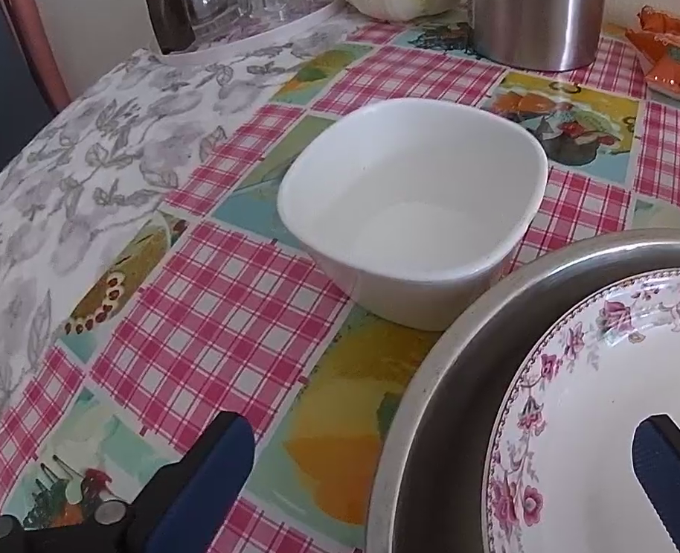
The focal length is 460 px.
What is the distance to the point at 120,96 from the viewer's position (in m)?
0.46

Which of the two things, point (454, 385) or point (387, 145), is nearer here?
point (454, 385)

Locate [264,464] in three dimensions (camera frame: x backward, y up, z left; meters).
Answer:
(-0.190, -0.082, 0.036)

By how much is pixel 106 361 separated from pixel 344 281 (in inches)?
6.16

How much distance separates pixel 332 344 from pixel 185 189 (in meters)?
0.18

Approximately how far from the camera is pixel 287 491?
18.1 cm

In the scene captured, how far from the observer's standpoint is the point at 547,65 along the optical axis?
33.2cm

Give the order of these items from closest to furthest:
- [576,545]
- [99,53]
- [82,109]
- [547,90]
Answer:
[576,545] < [547,90] < [82,109] < [99,53]

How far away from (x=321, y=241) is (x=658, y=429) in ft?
0.43

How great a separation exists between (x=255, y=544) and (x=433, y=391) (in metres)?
0.11

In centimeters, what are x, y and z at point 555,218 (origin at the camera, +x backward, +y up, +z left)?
(-23.8, 3.4, -12.1)

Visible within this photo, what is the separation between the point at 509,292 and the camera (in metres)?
0.15

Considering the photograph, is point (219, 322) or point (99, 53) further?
point (99, 53)

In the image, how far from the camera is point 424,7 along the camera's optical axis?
0.40 meters

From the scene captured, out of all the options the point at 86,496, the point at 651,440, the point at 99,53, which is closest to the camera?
the point at 651,440

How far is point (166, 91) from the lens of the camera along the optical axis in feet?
1.42

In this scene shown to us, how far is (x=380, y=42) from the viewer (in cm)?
40.5

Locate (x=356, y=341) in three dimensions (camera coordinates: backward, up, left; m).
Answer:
(-0.218, -0.031, -0.008)

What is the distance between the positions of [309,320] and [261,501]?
92mm

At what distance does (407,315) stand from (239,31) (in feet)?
1.40

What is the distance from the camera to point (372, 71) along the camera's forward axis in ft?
1.19

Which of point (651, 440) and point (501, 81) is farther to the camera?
point (501, 81)

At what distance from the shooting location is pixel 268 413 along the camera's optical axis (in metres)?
0.20
